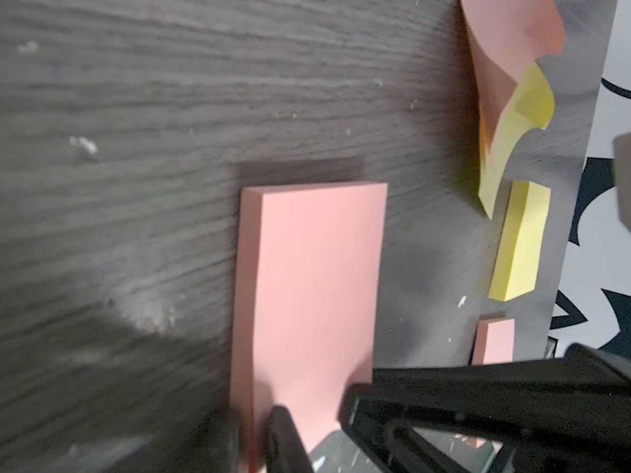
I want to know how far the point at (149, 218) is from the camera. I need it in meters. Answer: It's roughly 0.064 meters from the lens.
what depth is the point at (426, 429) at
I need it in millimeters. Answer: 113 millimeters.
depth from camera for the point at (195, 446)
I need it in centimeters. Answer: Roughly 8.7 centimeters from the viewpoint.
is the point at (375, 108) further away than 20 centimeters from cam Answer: no
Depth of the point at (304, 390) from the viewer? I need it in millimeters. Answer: The point at (304, 390) sits about 102 millimeters away.
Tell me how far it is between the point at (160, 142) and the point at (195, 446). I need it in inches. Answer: That's roughly 2.7 inches.
